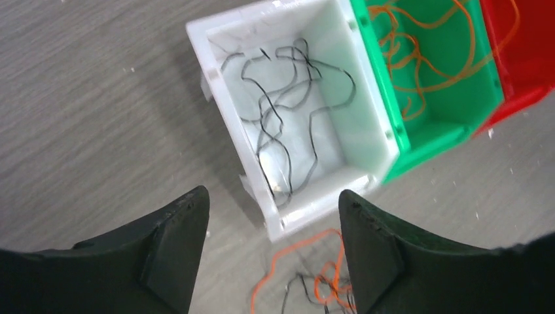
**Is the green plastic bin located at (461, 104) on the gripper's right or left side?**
I'd say right.

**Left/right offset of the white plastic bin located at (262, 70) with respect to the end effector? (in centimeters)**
Roughly 1 centimeter left.

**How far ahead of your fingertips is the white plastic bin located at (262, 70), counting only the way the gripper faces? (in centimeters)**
Approximately 15 centimeters.

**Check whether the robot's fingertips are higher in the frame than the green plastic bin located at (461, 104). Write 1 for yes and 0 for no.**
0.

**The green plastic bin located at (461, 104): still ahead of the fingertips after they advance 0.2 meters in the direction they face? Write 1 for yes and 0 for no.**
0

